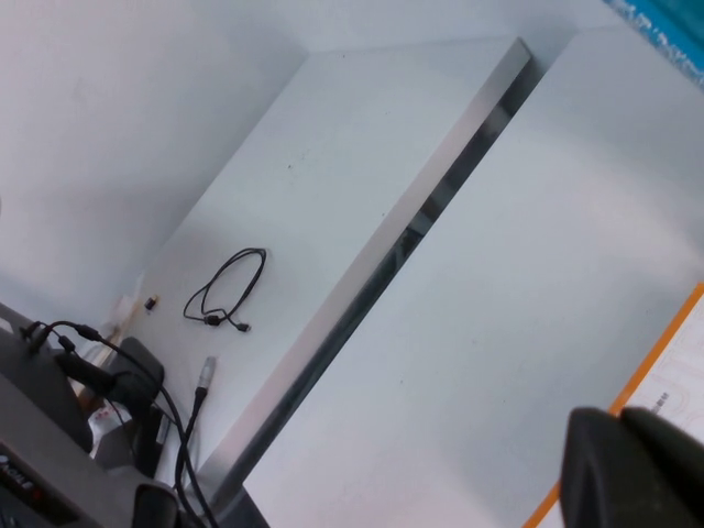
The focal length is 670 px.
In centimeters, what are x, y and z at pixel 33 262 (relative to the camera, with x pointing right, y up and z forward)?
(-52.3, 2.7, 111.4)

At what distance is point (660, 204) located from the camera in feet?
1.700

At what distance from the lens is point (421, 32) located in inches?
35.42

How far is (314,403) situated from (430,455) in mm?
168

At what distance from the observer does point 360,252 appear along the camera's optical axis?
75.8 cm

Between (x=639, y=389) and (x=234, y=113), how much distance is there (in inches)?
38.60

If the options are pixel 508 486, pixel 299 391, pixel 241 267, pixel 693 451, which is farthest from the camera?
pixel 241 267

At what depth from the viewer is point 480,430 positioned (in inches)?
20.31

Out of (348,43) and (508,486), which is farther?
(348,43)

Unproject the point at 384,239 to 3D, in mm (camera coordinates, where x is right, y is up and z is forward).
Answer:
(40, 45, 768)

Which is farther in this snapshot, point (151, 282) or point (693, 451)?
point (151, 282)

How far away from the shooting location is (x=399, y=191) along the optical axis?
767mm

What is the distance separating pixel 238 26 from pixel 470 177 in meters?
0.637

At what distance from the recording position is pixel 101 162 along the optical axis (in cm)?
111.1

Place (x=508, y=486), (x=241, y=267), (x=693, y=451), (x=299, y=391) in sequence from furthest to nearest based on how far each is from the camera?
(x=241, y=267), (x=299, y=391), (x=508, y=486), (x=693, y=451)

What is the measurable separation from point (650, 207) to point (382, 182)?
349mm

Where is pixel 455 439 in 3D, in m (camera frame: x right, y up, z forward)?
(0.083, -0.127, 0.527)

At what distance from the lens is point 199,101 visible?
45.62 inches

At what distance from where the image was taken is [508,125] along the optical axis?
699 millimetres

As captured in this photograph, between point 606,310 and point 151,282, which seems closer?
point 606,310

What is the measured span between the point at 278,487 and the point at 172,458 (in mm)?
216

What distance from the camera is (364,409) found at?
2.014ft

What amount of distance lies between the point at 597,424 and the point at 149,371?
2.872ft
